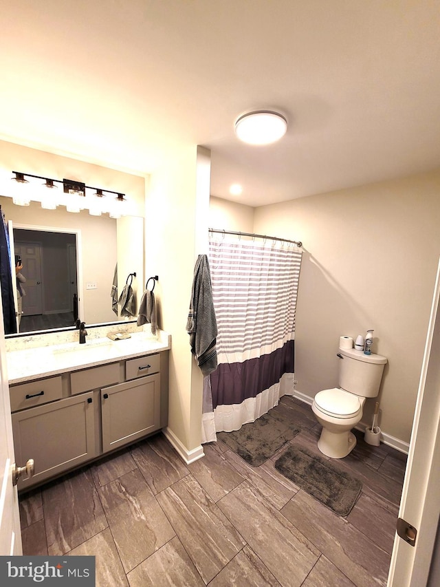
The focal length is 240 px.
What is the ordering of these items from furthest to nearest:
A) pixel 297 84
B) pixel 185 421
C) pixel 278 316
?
pixel 278 316
pixel 185 421
pixel 297 84

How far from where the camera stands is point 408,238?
2.09 metres

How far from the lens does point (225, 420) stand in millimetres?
2322

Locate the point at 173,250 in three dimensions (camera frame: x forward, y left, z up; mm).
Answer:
(2014, 386, 360)

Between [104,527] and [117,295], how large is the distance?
1.68 metres

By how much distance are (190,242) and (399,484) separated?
2.43 meters

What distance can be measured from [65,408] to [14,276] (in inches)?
41.2

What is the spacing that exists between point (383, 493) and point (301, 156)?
2552mm

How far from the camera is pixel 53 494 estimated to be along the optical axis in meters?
1.66

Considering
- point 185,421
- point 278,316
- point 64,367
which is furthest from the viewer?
point 278,316

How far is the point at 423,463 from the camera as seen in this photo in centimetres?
63

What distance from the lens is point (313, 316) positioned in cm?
282

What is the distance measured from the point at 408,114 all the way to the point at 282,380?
2.66m

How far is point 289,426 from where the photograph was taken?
2461 mm

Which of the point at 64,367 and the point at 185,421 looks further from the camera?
the point at 185,421

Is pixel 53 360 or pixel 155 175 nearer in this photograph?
pixel 53 360

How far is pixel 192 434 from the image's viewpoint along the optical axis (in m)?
1.96

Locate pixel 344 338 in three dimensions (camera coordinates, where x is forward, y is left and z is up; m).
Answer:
(2.46, -1.26, -0.45)

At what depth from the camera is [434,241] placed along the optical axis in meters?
1.97

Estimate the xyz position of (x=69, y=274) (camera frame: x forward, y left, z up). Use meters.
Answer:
(2.06, 1.28, 0.16)

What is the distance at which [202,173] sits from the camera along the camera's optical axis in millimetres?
1743

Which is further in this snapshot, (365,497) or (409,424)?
(409,424)

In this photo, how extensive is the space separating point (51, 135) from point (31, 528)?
99.1 inches
